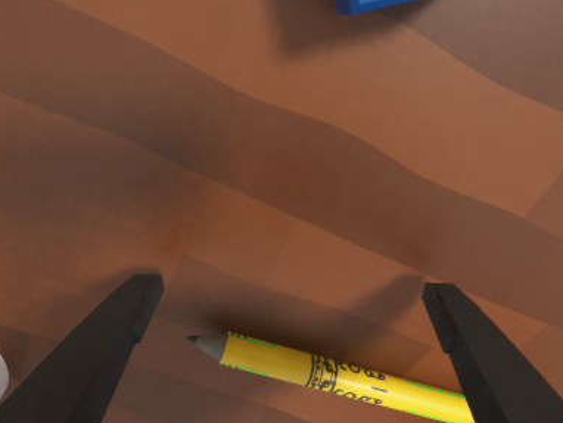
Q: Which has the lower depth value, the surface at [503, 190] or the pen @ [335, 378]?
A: The surface at [503, 190].
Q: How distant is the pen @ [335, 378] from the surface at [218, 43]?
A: Roughly 103 mm.
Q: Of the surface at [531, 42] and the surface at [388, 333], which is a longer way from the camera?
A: The surface at [388, 333].
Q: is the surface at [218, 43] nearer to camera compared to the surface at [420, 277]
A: Yes.
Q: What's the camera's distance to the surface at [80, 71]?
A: Roughly 84 mm.
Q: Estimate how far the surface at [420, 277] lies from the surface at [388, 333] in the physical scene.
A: Roughly 24 mm.
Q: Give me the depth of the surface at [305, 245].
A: Roughly 105 mm.
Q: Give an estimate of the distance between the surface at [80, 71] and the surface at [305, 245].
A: Roughly 72 mm.
